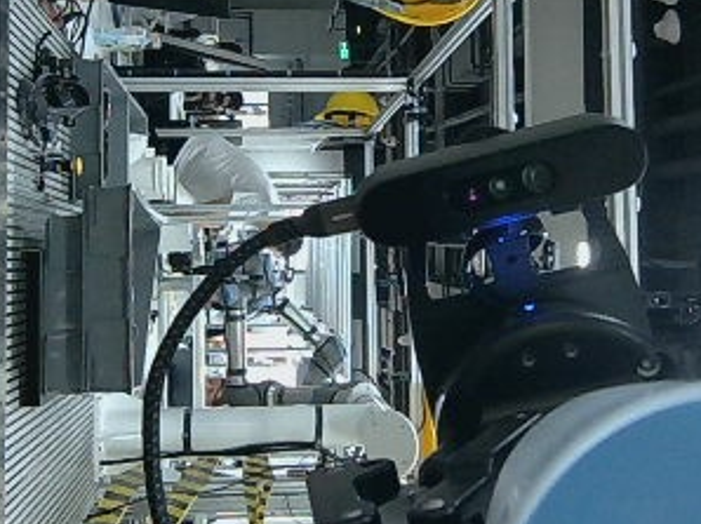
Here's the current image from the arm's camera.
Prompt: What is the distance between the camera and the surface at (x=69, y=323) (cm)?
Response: About 207.4 cm.

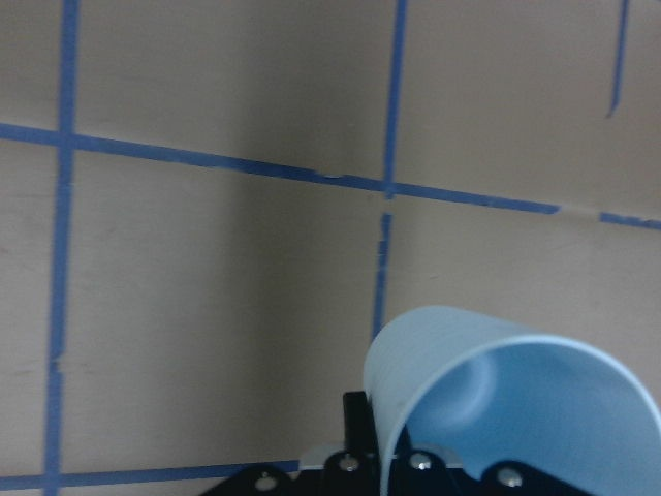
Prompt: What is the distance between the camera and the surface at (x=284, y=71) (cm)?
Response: About 36.9 cm.

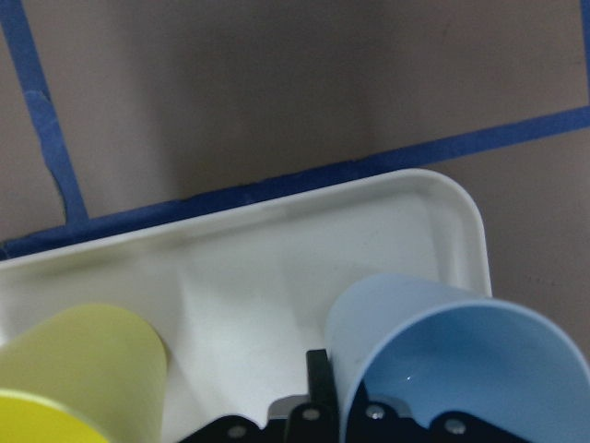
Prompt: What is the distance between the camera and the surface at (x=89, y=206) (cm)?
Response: About 18.1 cm.

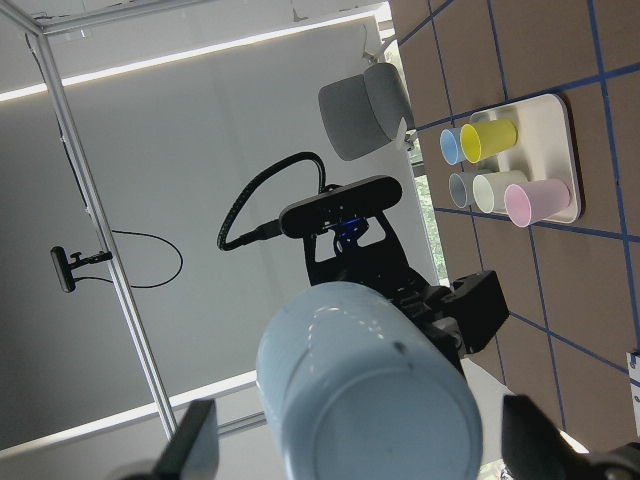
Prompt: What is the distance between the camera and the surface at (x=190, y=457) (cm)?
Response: About 11.7 cm.

